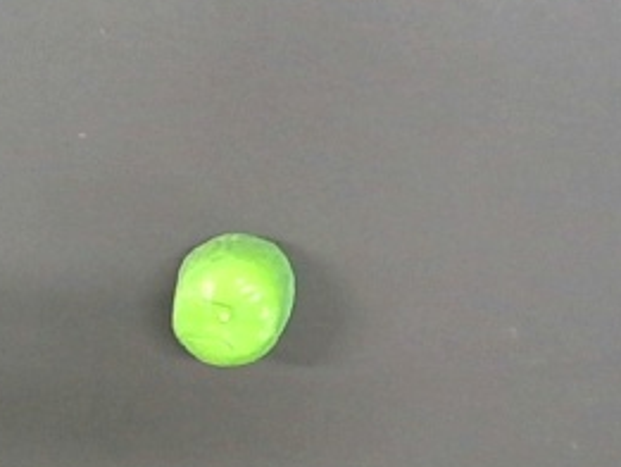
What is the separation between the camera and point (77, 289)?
58.6cm

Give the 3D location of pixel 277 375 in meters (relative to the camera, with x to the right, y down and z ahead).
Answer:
(-0.021, 0.091, 0.590)

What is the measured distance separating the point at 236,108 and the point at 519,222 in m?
0.19

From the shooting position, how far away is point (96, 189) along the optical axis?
57.3cm

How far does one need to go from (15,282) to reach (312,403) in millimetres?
205

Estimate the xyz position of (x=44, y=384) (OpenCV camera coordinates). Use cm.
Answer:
(-17.4, 9.9, 60.0)

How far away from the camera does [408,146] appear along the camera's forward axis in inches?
21.95

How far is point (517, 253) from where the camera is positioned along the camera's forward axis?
566 millimetres

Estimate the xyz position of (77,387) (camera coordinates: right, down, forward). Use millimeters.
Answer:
(-152, 100, 599)

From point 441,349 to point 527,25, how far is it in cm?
20.4

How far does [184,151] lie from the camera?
565 mm

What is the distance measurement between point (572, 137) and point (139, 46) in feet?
0.87

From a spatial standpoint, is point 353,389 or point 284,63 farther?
point 353,389

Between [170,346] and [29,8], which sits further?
[170,346]

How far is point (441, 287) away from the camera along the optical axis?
0.57m

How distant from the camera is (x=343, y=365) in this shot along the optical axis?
58.7 cm

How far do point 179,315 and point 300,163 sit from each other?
118mm

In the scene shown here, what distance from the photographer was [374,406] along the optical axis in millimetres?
591

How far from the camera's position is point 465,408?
1.928 ft

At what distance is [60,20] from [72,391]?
0.774ft

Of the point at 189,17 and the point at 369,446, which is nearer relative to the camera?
the point at 189,17
